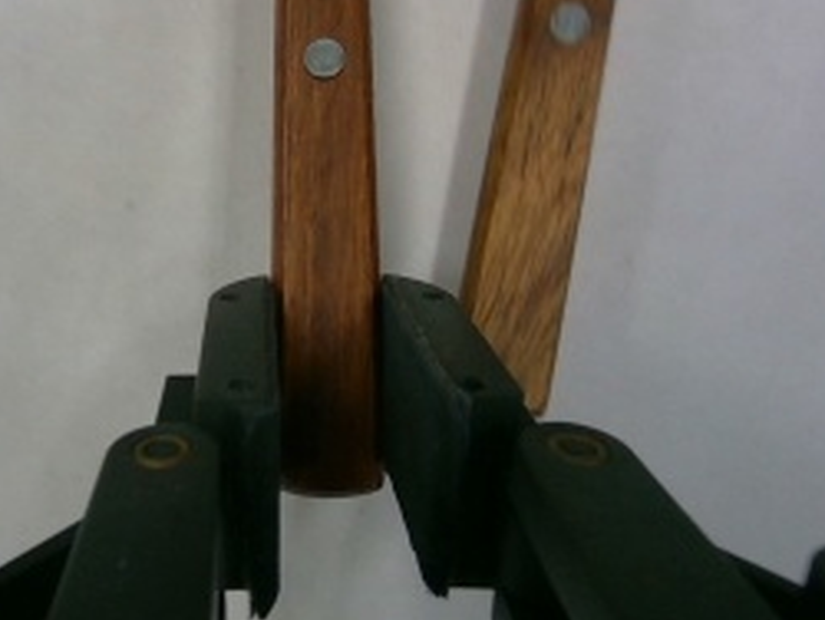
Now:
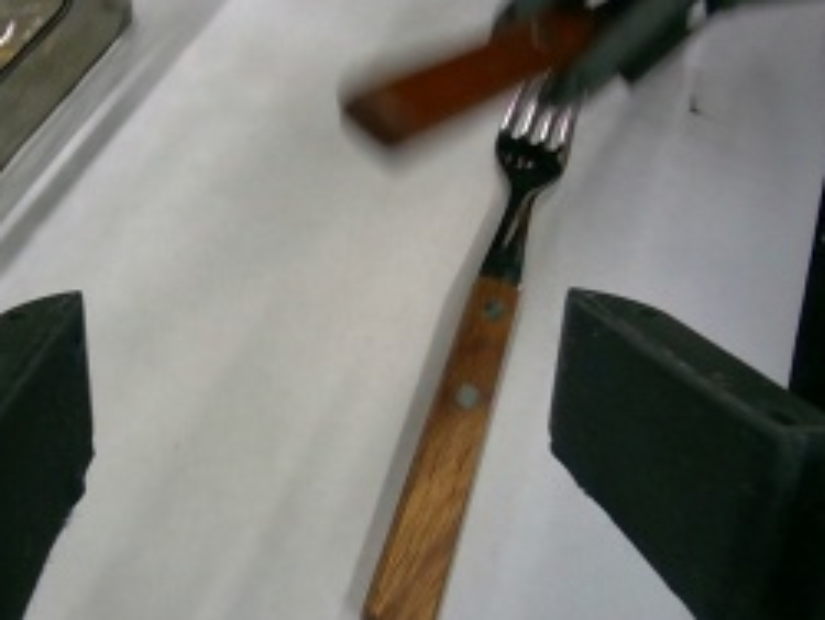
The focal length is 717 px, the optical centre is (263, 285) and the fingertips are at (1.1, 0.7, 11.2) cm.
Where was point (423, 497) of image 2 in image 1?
[514, 206]
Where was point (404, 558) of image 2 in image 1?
[496, 304]
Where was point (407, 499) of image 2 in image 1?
[489, 214]
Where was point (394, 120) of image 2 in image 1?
out of view
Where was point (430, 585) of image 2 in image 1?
[540, 334]
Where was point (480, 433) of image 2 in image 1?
[595, 80]
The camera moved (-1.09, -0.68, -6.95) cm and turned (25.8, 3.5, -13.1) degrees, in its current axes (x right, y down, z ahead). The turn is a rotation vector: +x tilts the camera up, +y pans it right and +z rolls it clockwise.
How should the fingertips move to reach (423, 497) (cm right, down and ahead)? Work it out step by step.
Match in image 1: (514, 206)
Lens distortion: small
Without the rotation = (514, 206) rotated by (-25.8, -3.5, 13.1) degrees = (455, 594)
Parallax in y = 594 − 497 = 97 px
Pixels from centre = 594 − 285 = 309 px
Depth = (focal length × move down − pixels from centre × move ahead) / parallax = (717 × (-0.68) − 309 × (-6.95)) / 97 = (-487.56 − (-2147.55)) / 97 = 1659.99 / 97 = 17.1 cm
Right of the camera = (x − centre x) × depth / focal length = (423 − 263) × 17.1 / 717 = 3.8 cm
Down from the camera = (y − centre y) × depth / focal length = (497 − 285) × 17.1 / 717 = 5.1 cm
From the fingertips = (right, down, depth) − fingertips = (3.8, 5.1, 17.1) − (1.1, 0.7, 11.2) = (2.7, 4.4, 5.9) cm
Between the fingers? no
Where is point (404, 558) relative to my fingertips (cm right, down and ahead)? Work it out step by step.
Match in image 1: (496, 304)
Lens distortion: small
Without the rotation = (496, 304) rotated by (-25.8, -3.5, 13.1) degrees = (426, 706)
Parallax in y = 706 − 558 = 148 px
Pixels from centre = 706 − 285 = 421 px
Depth = (focal length × move down − pixels from centre × move ahead) / parallax = (717 × (-0.68) − 421 × (-6.95)) / 148 = (-487.56 − (-2925.95)) / 148 = 2438.39 / 148 = 16.5 cm
Right of the camera = (x − centre x) × depth / focal length = (404 − 263) × 16.5 / 717 = 3.2 cm
Down from the camera = (y − centre y) × depth / focal length = (558 − 285) × 16.5 / 717 = 6.3 cm
From the fingertips = (right, down, depth) − fingertips = (3.2, 6.3, 16.5) − (1.1, 0.7, 11.2) = (2.1, 5.6, 5.3) cm
Between the fingers? no
